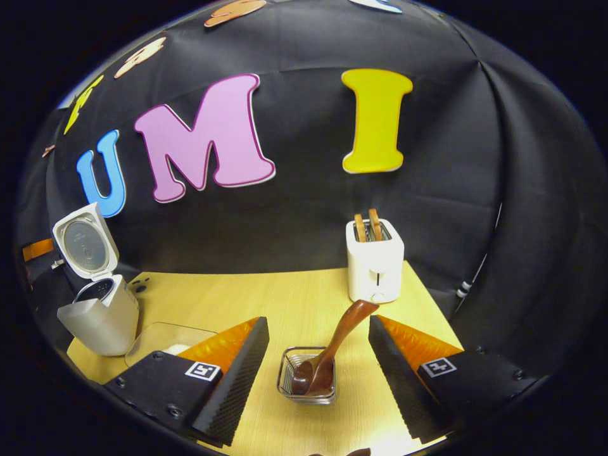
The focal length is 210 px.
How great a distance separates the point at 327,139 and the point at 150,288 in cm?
82.4

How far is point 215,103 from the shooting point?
329mm

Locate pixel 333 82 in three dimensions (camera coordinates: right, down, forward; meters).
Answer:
(0.057, -0.347, 0.316)

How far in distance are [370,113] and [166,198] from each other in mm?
552

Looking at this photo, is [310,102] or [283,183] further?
[283,183]

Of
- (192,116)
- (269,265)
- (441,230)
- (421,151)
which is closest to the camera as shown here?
(192,116)

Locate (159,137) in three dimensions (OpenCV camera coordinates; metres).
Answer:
(-0.355, -0.253, 0.354)

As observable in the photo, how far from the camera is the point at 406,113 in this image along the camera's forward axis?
1.142 ft

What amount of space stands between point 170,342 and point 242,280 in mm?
319

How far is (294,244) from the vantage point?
559mm

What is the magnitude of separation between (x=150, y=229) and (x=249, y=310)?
43.0 cm

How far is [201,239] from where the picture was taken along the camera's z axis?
546 millimetres

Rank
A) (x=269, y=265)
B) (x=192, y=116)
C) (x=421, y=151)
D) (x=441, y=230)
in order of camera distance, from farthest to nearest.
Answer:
(x=269, y=265) > (x=441, y=230) > (x=421, y=151) > (x=192, y=116)

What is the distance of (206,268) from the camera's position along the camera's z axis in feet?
2.053

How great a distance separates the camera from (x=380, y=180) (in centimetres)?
46.2

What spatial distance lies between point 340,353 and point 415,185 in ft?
1.537

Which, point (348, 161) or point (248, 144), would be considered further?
point (348, 161)

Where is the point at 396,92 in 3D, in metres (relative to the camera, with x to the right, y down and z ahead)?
(0.198, -0.342, 0.313)

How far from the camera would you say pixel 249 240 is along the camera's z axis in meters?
0.550

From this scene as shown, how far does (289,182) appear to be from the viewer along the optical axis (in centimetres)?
45.5

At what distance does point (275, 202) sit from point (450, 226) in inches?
18.75

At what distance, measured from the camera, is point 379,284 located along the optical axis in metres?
0.383

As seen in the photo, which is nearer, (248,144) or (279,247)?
(248,144)
